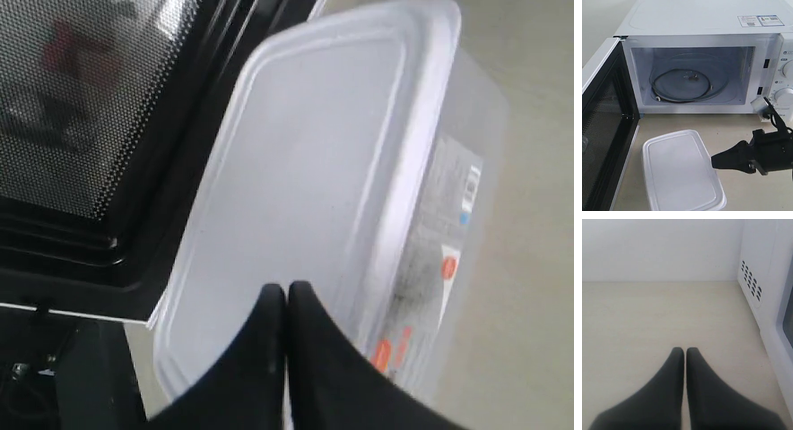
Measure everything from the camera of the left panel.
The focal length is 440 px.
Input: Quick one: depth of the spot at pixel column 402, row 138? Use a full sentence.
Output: The distance between the lens and the spot at pixel column 402, row 138 is 142mm.
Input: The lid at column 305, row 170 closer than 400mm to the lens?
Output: yes
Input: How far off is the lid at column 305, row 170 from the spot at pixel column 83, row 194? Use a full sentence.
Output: Measured point to point, the spot at pixel column 83, row 194 and the lid at column 305, row 170 are 198mm apart.
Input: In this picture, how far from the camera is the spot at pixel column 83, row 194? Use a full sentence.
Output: The estimated depth of the spot at pixel column 83, row 194 from the camera is 309mm.
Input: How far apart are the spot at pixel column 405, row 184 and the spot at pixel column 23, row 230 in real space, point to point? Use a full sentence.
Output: The estimated distance from the spot at pixel column 23, row 230 to the spot at pixel column 405, row 184 is 261mm.
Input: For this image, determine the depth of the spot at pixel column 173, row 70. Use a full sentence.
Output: Along the camera's viewing axis, the spot at pixel column 173, row 70 is 292mm out.
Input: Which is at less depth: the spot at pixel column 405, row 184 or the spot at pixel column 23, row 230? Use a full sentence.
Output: Between the spot at pixel column 405, row 184 and the spot at pixel column 23, row 230, the one that comes first in depth is the spot at pixel column 405, row 184.
